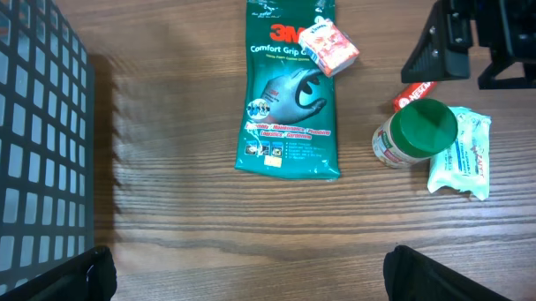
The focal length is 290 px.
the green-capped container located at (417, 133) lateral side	Right
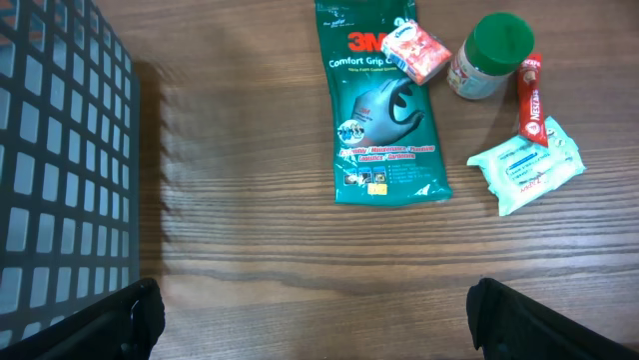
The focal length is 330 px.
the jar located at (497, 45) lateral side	Right
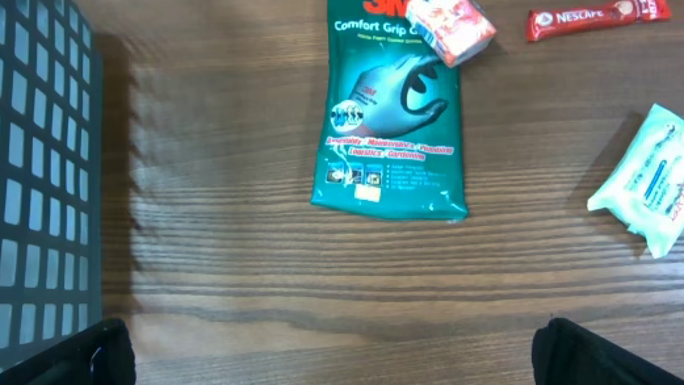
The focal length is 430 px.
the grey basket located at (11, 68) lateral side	Left
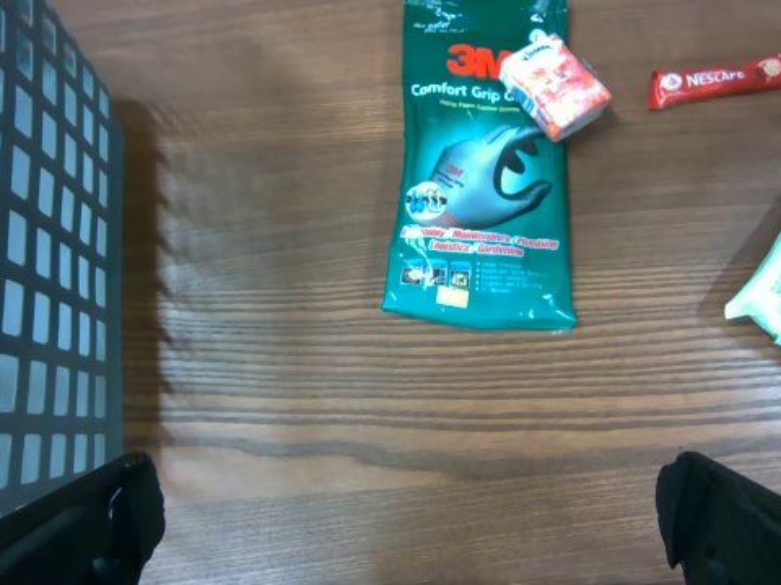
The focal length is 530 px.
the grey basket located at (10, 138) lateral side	Left
